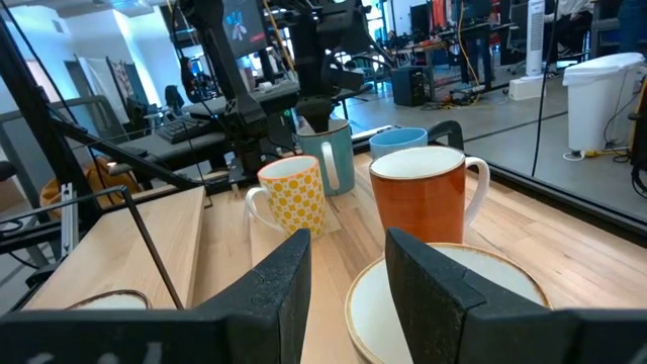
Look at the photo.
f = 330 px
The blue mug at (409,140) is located 43 cm from the end effector's fingertips.
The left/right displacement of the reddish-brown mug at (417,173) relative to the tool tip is 8 cm right.
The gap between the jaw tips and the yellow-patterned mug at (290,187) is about 32 cm.
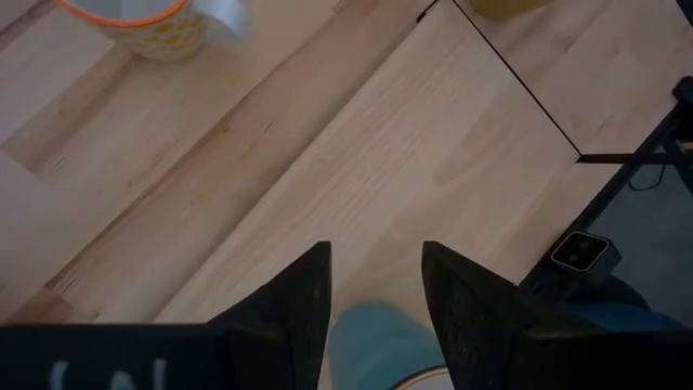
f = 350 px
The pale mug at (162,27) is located 18 cm from the end effector's fingertips.
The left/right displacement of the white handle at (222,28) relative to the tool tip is 9 cm left.
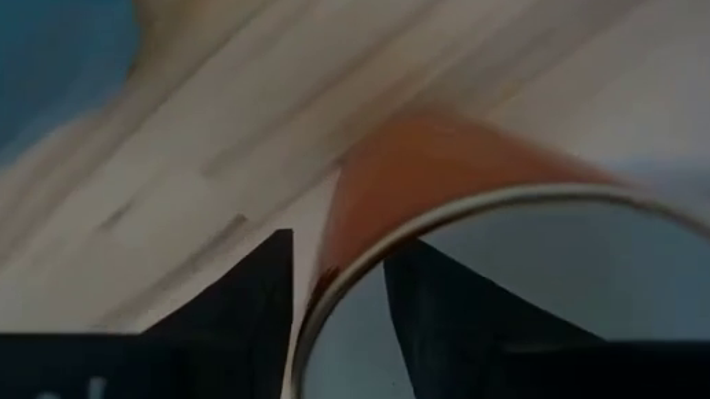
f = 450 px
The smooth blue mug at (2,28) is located 9 cm from the end effector's fingertips.
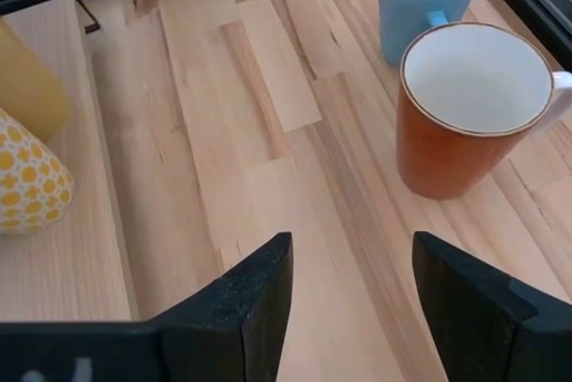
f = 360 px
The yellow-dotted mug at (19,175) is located 26 cm from the end effector's fingertips.
